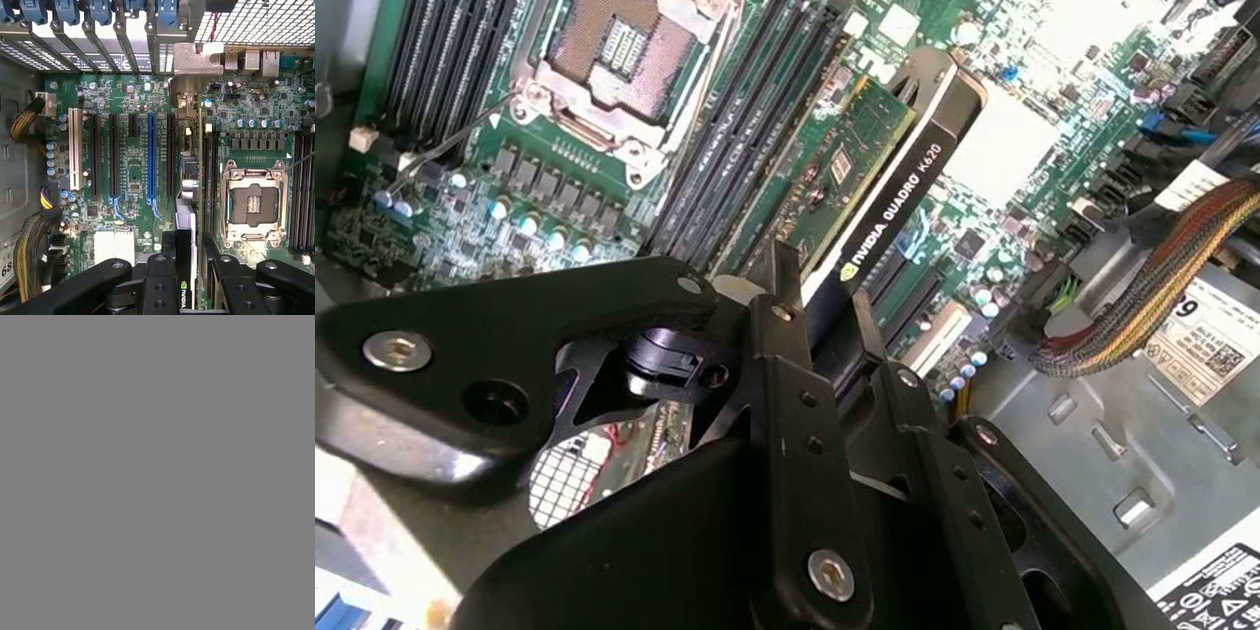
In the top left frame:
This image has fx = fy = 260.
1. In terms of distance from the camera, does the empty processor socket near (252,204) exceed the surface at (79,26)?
yes
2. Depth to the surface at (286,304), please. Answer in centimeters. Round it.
About 10 centimeters from the camera.
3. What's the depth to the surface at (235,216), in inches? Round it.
Roughly 11 inches from the viewpoint.
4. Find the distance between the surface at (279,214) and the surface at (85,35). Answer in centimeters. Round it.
It's about 26 centimeters.
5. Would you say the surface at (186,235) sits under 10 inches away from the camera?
yes
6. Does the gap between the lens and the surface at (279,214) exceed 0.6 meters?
no
